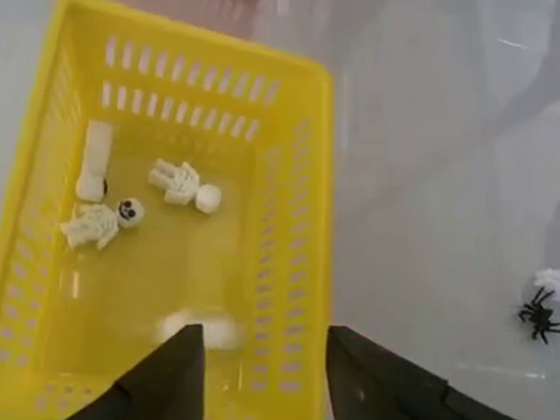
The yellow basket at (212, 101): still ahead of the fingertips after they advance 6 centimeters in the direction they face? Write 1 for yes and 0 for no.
1

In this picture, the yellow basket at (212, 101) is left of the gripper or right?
Should be left.

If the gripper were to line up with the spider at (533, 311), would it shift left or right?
right

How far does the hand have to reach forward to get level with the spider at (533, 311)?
Looks like 143 millimeters.

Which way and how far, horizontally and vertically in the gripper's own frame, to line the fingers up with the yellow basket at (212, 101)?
Go 16 millimeters to the left and 52 millimeters up.

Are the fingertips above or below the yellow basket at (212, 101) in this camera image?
The fingertips appear below the yellow basket at (212, 101) in the camera image.

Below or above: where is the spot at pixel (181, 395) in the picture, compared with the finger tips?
The spot at pixel (181, 395) appears below the finger tips in the picture.

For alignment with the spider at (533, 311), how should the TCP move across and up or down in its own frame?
To line the gripper up with the spider at (533, 311) in its own frame, it should move 165 millimeters to the right and 60 millimeters down.

